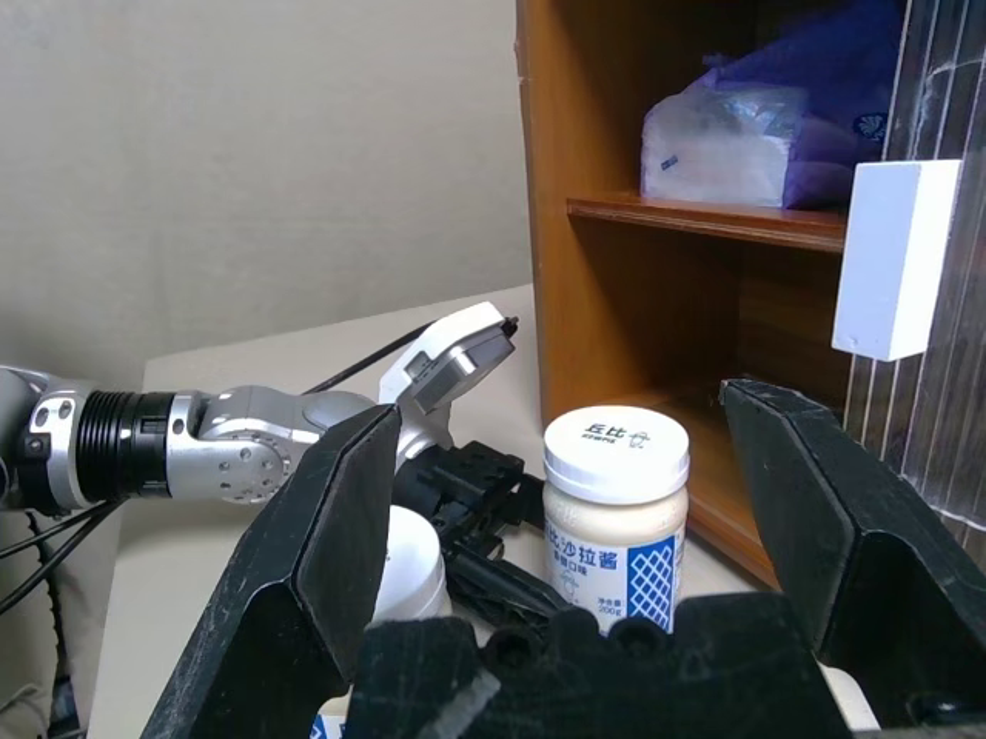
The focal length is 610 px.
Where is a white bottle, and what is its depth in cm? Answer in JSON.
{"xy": [613, 458], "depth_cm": 21.5}
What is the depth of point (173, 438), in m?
0.284
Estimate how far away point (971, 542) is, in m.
0.192
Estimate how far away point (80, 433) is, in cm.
27.7
